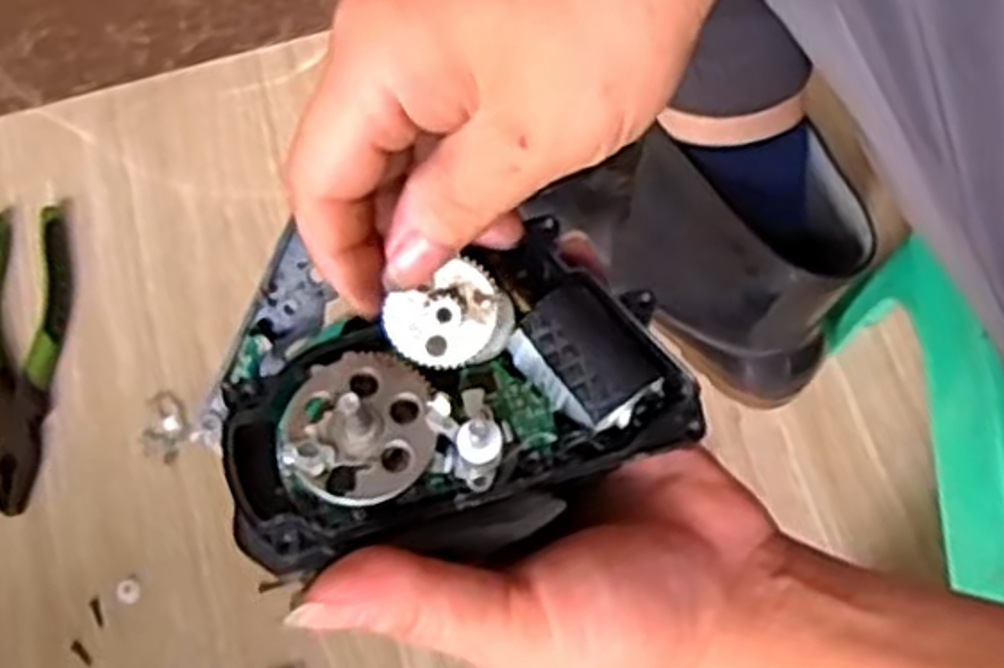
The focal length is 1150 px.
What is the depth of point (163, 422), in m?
0.712
